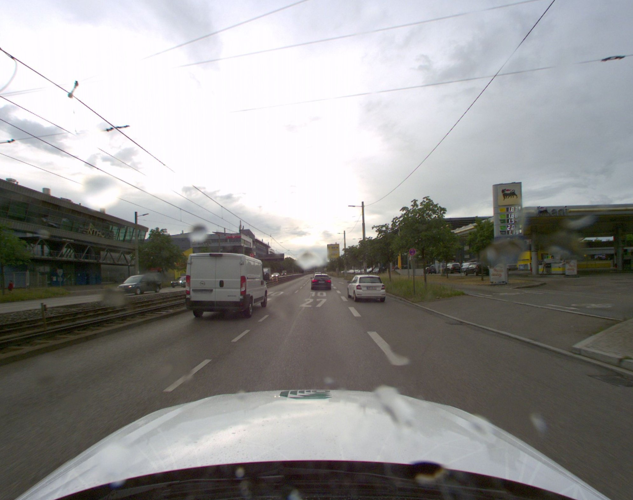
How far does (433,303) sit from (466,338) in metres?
7.60

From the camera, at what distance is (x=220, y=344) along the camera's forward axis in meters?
6.54

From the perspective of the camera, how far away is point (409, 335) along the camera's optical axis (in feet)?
25.3

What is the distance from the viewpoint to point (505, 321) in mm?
9466

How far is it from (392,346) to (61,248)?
67777mm

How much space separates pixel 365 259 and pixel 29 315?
121ft

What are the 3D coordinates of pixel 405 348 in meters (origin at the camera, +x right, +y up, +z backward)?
(1.83, -2.04, -6.41)

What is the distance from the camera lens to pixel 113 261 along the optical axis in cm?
6444

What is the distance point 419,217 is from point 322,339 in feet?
46.0

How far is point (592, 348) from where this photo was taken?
5826 mm

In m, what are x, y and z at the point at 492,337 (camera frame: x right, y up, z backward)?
(4.24, -2.11, -7.58)

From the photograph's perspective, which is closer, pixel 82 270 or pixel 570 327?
pixel 570 327

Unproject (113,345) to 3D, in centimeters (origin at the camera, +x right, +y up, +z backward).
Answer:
(-443, -206, -633)

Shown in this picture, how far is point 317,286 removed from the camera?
26123 mm

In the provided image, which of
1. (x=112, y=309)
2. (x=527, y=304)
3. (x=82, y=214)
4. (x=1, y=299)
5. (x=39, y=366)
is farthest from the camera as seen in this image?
(x=82, y=214)

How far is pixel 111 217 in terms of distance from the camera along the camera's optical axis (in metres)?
66.8

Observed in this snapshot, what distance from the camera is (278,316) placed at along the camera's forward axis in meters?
11.1

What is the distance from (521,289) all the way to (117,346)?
19605 millimetres

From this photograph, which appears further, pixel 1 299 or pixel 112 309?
pixel 1 299

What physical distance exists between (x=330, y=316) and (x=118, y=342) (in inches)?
267

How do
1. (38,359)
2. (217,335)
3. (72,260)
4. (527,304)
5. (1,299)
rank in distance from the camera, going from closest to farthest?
(38,359) < (217,335) < (527,304) < (1,299) < (72,260)

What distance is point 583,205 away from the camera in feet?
90.2

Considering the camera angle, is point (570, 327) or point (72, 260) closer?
point (570, 327)
